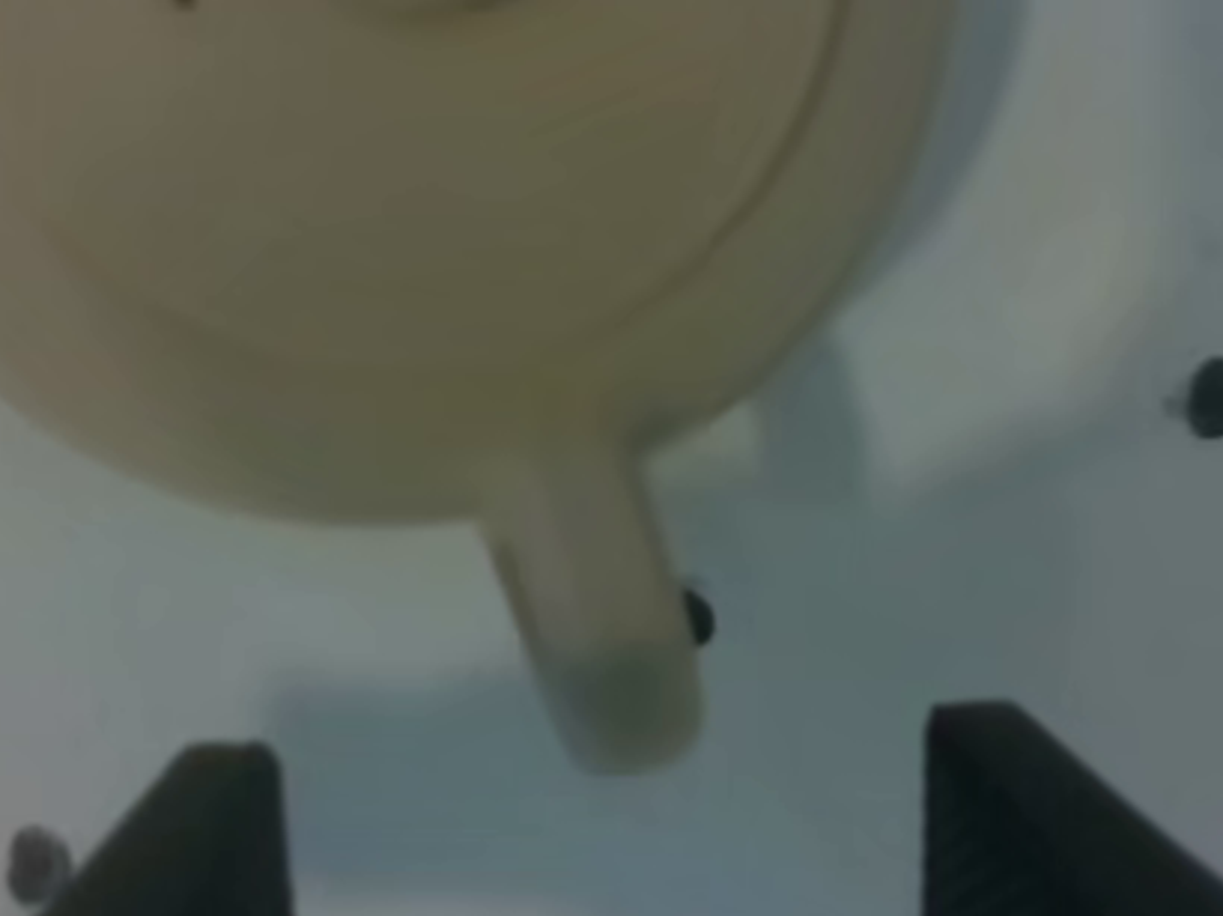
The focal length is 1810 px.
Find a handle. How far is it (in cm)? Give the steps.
Pixel: (595, 631)
Endpoints: (523, 635), (678, 581)
Size in the image = sqrt((678 - 523)**2 + (635 - 581)**2) = 164 px
Actual size ~ 1.2 cm
Depth = focal length * actual size / size in the image = 1810 * 1.2 / 164 = 13.2 cm
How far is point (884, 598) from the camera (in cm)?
19.3
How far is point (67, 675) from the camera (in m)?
0.18
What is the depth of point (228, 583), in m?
0.18
